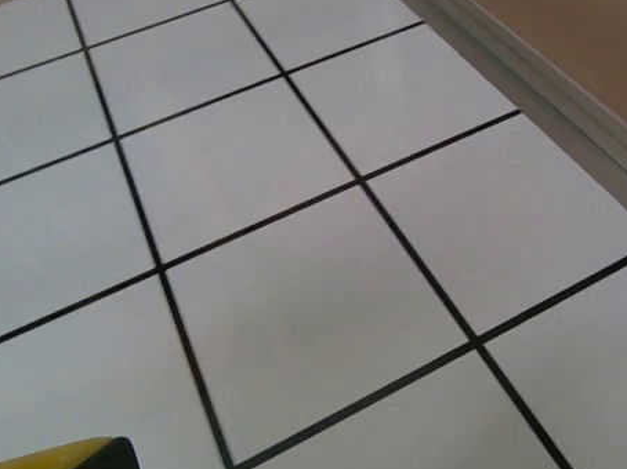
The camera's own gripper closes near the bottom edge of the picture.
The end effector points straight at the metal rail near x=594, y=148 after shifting 9.9 cm to the right and 0.4 cm up.
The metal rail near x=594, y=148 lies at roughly 26.6 cm from the camera.
